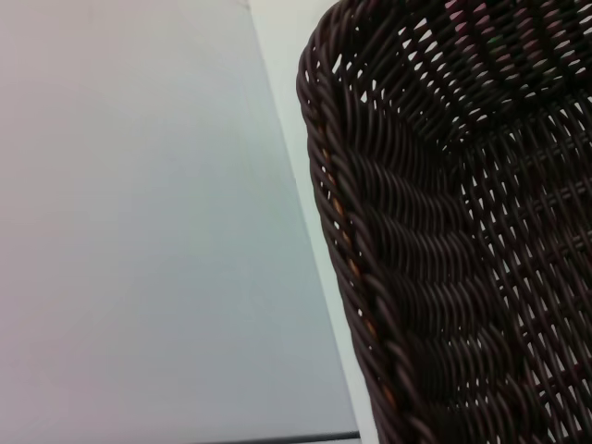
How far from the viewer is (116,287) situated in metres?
0.299

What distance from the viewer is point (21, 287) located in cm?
26.6

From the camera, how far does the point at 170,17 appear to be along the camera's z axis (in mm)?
455

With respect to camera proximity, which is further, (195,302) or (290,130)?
(290,130)

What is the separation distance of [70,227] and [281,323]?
147 mm

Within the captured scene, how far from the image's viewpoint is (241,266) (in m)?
0.374

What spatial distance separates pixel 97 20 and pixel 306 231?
0.698 ft

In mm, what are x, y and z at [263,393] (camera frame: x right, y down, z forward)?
(-16, 99, 332)

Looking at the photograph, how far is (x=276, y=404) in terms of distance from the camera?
0.334 metres

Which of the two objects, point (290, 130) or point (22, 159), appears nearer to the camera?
point (22, 159)

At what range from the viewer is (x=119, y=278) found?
303 mm

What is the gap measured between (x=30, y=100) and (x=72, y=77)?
0.127 ft

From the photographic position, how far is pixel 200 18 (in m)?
0.483

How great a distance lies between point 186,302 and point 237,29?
0.298 m

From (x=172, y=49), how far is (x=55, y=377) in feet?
0.899

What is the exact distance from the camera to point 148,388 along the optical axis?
0.284 m

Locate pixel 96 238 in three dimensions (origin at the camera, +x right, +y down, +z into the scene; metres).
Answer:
(-0.104, 0.007, 0.306)

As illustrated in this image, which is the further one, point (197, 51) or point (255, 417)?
point (197, 51)

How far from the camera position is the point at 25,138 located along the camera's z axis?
0.308 meters

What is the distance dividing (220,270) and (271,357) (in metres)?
0.063

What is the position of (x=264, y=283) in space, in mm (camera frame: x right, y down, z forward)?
(-17, 40, 381)
